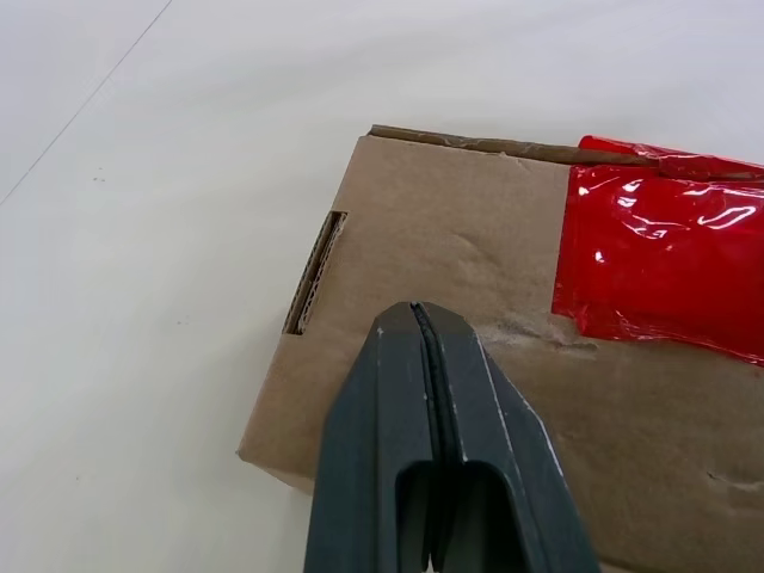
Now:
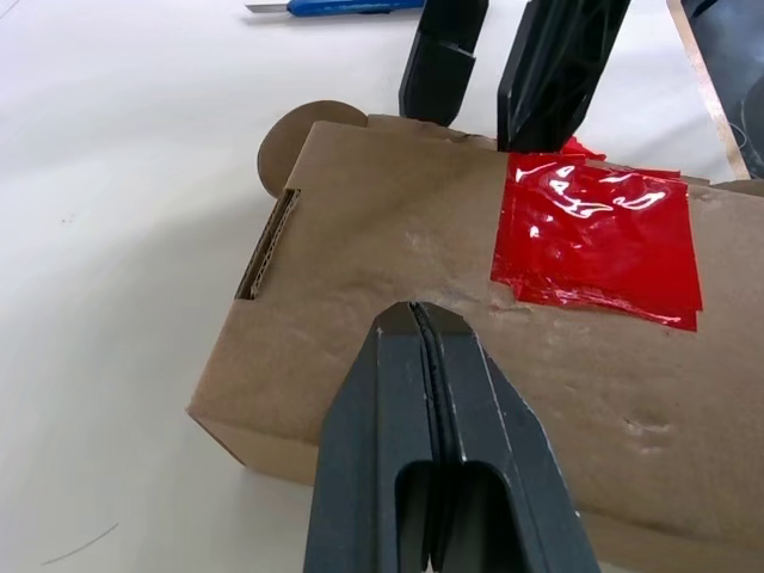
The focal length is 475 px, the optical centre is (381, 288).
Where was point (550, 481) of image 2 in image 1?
on the gripper
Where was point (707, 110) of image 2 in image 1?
out of view
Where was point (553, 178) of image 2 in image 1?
moved
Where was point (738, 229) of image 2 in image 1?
out of view
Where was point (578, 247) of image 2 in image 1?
moved
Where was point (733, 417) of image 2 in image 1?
out of view
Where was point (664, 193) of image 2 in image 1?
moved
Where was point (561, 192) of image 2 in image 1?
moved
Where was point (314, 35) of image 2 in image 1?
[441, 74]
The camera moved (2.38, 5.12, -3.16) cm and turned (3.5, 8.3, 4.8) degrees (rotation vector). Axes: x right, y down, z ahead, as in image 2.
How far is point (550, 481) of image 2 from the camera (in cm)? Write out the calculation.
In image 1: it moves with the camera, so can't triangulate
Depth ≈ 5.8 cm
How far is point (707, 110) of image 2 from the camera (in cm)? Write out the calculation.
In image 1: out of view, so can't triangulate
Depth ≈ 22.2 cm
